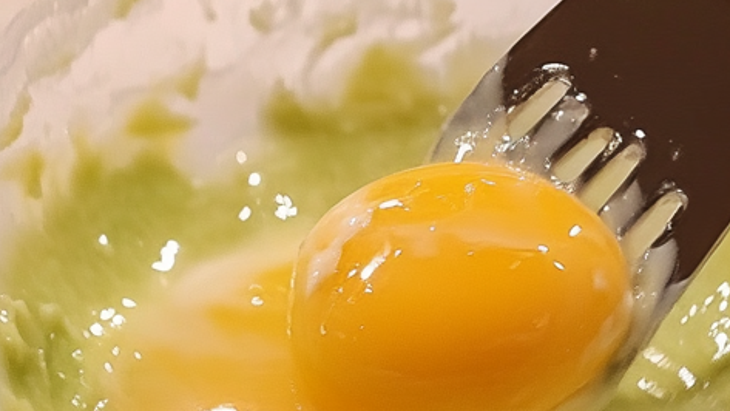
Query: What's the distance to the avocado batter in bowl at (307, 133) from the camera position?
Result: That's 43.1 centimetres.
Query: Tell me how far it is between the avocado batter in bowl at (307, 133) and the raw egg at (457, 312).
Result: It's about 7.1 centimetres.
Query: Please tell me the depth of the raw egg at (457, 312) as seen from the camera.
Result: 36.7 centimetres from the camera.
